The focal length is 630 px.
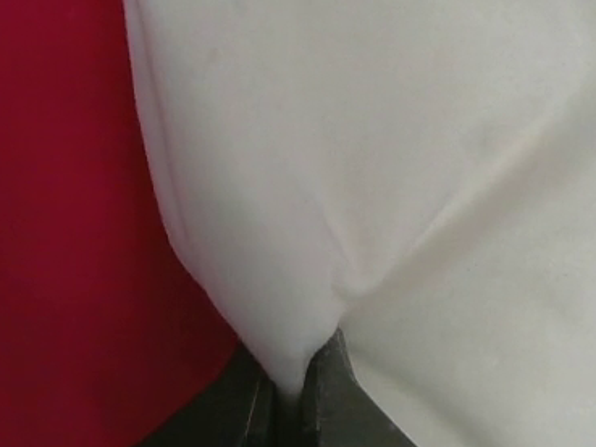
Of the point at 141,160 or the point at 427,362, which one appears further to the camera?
the point at 427,362

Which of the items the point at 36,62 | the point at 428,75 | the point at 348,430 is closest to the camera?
the point at 348,430

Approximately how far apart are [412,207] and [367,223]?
12 mm

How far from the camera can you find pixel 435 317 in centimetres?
16.2

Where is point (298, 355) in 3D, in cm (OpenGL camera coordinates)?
(0.0, -2.5, -11.7)

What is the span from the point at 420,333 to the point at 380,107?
58 millimetres

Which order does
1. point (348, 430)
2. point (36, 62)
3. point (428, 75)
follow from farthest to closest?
1. point (428, 75)
2. point (36, 62)
3. point (348, 430)

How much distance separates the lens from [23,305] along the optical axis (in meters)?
0.136

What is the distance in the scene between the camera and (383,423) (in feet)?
0.286

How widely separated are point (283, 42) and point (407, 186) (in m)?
0.046

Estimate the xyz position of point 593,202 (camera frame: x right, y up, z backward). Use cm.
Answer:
(8.5, 0.6, -17.6)

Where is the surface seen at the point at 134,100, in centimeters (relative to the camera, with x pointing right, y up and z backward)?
(-3.5, 2.7, -14.0)

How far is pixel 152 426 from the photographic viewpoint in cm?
14.4

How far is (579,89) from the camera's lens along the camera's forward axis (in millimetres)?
168

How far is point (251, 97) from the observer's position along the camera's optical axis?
0.473 feet

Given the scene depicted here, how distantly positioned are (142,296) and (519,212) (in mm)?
101

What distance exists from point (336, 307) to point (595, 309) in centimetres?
8.1

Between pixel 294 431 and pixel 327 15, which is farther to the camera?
pixel 327 15

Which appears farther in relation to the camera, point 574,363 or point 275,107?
point 574,363

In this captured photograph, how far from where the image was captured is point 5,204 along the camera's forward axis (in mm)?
133

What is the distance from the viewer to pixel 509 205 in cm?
16.8

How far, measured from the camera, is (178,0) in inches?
5.48

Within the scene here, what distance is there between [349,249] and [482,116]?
0.049 metres
